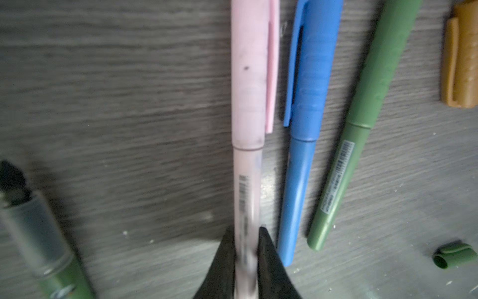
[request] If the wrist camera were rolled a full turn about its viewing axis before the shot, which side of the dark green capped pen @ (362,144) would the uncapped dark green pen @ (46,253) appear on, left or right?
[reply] left
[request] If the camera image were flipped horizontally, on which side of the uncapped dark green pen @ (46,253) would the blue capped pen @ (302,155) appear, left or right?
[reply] left
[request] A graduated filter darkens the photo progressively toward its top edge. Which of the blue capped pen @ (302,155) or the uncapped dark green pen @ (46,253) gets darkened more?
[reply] the blue capped pen
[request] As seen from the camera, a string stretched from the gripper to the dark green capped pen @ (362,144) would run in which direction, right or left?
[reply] right
